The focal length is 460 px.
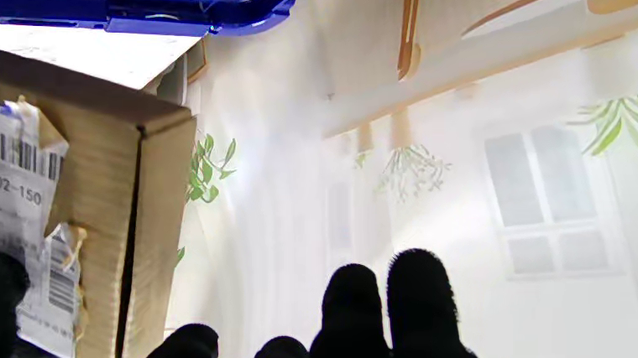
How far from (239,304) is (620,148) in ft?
1.774

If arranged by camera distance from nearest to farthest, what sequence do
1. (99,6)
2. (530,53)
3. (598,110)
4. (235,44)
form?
(99,6), (598,110), (530,53), (235,44)

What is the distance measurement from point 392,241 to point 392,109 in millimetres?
169

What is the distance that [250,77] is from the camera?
73.9 centimetres

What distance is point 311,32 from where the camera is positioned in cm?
70.6

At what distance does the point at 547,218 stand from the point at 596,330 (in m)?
0.110

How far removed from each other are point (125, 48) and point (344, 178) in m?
0.374

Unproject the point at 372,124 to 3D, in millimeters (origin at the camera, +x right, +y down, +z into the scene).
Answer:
(67, -73, 634)

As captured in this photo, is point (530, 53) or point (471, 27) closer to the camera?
point (530, 53)

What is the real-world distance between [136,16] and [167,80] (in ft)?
2.192

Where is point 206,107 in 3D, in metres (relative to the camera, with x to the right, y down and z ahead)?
(-0.199, -0.125, 0.779)

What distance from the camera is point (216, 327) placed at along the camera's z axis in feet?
2.547

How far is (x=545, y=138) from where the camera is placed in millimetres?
505

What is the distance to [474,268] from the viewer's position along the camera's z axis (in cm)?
54.3

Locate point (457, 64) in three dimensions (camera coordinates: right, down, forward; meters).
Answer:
(0.154, -0.132, 0.562)

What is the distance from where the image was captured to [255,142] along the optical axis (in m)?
0.748

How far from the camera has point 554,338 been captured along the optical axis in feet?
1.649

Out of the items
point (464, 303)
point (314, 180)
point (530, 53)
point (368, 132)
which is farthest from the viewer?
point (314, 180)

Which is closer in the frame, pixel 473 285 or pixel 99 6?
pixel 99 6

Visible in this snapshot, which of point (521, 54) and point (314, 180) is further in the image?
point (314, 180)

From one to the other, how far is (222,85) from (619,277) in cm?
57.4

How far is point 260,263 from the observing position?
733 millimetres

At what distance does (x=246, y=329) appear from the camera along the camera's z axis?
732 mm
